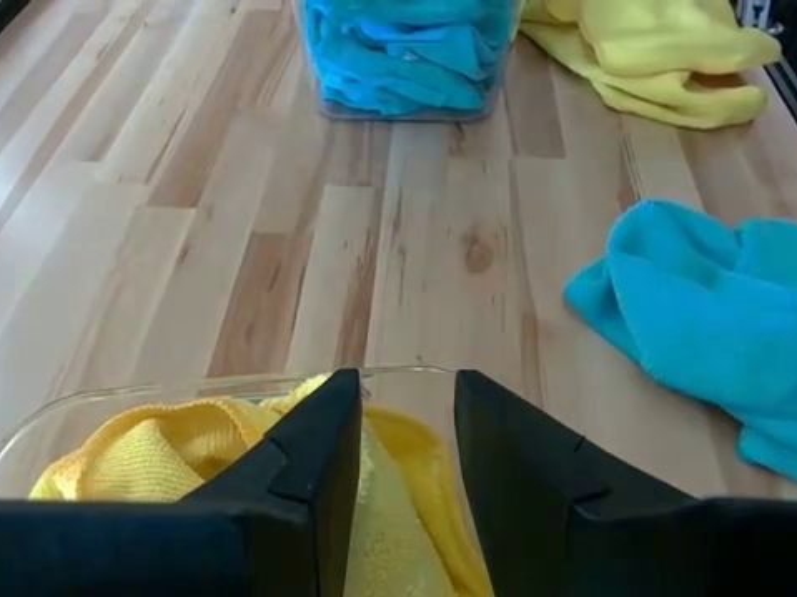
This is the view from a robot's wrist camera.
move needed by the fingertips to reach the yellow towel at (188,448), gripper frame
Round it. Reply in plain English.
I can touch the yellow towel at (188,448) with my fingertips by moving 3 inches to the left, 2 inches down and 2 inches forward.
